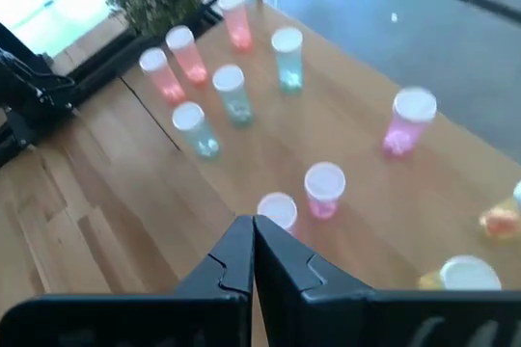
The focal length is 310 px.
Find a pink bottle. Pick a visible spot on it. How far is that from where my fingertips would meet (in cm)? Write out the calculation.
Where the fingertips would meet: at (256, 226), depth ≈ 10.9 cm
Pink bottle: at (414, 100), depth ≈ 21.6 cm
Forward = object depth − fingertip depth = 21.6 − 10.9 = 10.7 cm
Right of the fingertips ≈ 12.0 cm
Down from the fingertips ≈ -6.9 cm
Total distance = √(forward² + right² + down²) = √(10.7² + 12.0² + (-6.9)²) = 17.5 cm
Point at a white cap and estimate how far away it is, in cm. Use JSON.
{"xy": [467, 274], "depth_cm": 17.1}
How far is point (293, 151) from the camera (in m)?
0.292
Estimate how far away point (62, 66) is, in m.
0.665
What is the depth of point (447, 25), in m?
1.440
